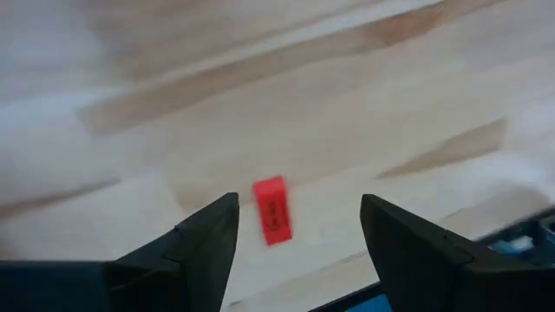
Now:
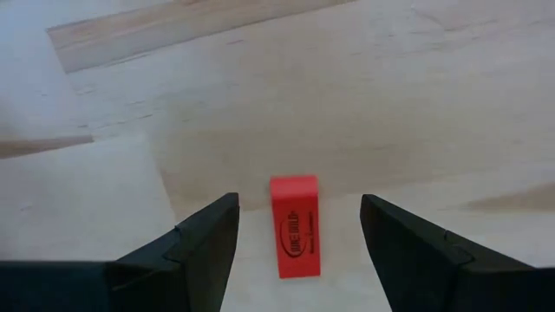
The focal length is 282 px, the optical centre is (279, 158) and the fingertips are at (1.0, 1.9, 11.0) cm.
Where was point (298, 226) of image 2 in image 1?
[275, 211]
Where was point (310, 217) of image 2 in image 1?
[282, 204]
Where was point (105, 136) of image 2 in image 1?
[128, 174]
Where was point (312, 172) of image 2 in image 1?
[279, 174]
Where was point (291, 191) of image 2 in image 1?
[268, 189]
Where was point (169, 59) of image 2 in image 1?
[176, 117]
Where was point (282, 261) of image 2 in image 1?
[266, 234]
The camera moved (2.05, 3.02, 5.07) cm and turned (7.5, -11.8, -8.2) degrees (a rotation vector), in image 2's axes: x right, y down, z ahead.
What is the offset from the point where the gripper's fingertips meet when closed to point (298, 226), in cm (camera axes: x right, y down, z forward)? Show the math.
In image 1: (275, 211)
Lens distortion: small
Without the rotation = (275, 211) rotated by (-7.5, 11.8, 8.2) degrees = (324, 255)
Shift in y = 255 - 226 = 29 px
Pixels from centre = 255 - 158 = 97 px
Depth = (focal length × move down - pixels from centre × move ahead) / shift = (282 × 3.02 - 97 × 5.07) / 29 = (851.64 - 491.79) / 29 = 359.85 / 29 = 12.4 cm
Right of the camera = (x - centre x) × depth / focal length = (298 - 279) × 12.4 / 282 = 0.8 cm
Down from the camera = (y - centre y) × depth / focal length = (226 - 158) × 12.4 / 282 = 3.0 cm
From the fingertips = (right, down, depth) - fingertips = (0.8, 3.0, 12.4) - (1.0, 1.9, 11.0) = (-0.2, 1.1, 1.4) cm
Between the fingers? maybe
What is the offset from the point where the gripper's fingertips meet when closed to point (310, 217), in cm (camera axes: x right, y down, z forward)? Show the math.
In image 1: (282, 204)
Lens distortion: small
Without the rotation = (282, 204) rotated by (-7.5, 11.8, 8.2) degrees = (332, 249)
Shift in y = 249 - 217 = 32 px
Pixels from centre = 249 - 158 = 91 px
Depth = (focal length × move down - pixels from centre × move ahead) / shift = (282 × 3.02 - 91 × 5.07) / 32 = (851.64 - 461.37) / 32 = 390.27 / 32 = 12.2 cm
Right of the camera = (x - centre x) × depth / focal length = (310 - 279) × 12.2 / 282 = 1.3 cm
Down from the camera = (y - centre y) × depth / focal length = (217 - 158) × 12.2 / 282 = 2.6 cm
From the fingertips = (right, down, depth) - fingertips = (1.3, 2.6, 12.2) - (1.0, 1.9, 11.0) = (0.3, 0.7, 1.2) cm
Between the fingers? maybe
